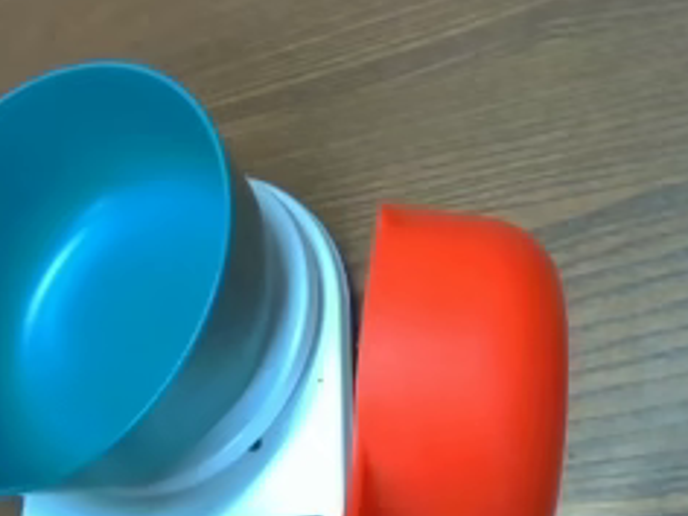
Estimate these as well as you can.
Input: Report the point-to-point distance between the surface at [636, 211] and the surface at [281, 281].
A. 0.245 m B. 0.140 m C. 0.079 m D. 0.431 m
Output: B
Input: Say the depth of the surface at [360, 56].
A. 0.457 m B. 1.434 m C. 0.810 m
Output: A
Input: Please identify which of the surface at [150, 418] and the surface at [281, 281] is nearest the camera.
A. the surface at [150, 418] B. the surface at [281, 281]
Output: A
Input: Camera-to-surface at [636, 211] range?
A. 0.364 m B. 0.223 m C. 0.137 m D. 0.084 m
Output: A
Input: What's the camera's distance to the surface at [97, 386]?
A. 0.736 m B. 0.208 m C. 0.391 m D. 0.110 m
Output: C
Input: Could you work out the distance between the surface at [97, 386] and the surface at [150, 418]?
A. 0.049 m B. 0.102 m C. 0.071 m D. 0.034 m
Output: B
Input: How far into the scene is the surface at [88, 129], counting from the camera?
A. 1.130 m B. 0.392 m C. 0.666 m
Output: B
